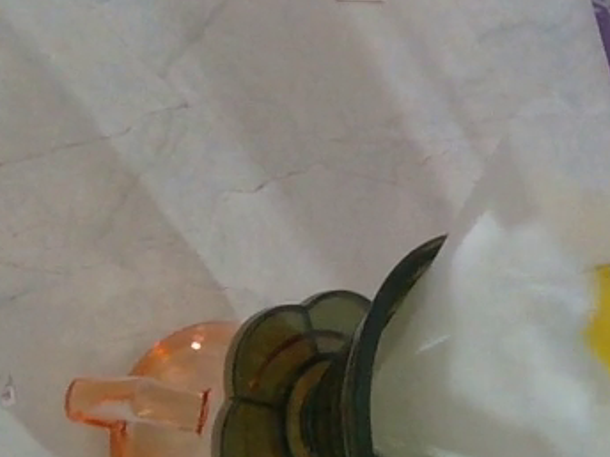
Prompt: Depth to the white paper coffee filter at (523, 395), please. (in millimetres)
Response: 160 mm

Prompt: Depth to point (364, 278), please. (in millimetres)
Response: 398 mm

Prompt: Depth to the dripper at (346, 431), please. (in millimetres)
Response: 164 mm

